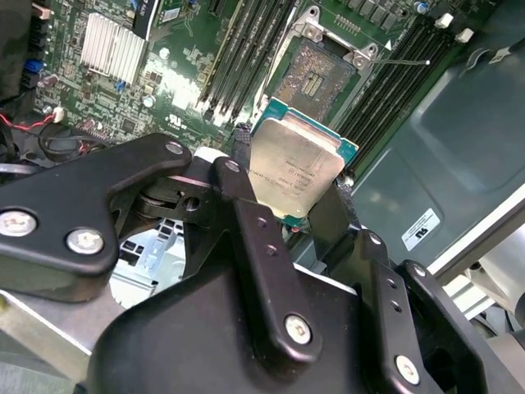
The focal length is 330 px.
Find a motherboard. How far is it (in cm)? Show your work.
Location: (192, 70)
Endpoints: (39, 81), (432, 81)
Apparent span = 432 - 39 = 393 px
Physical span ≈ 33.9 cm
Depth = focal length × physical span / apparent span = 330 × 33.9 / 393 = 28.5 cm
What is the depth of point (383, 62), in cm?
26.0
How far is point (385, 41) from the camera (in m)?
0.26
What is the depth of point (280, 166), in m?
0.14
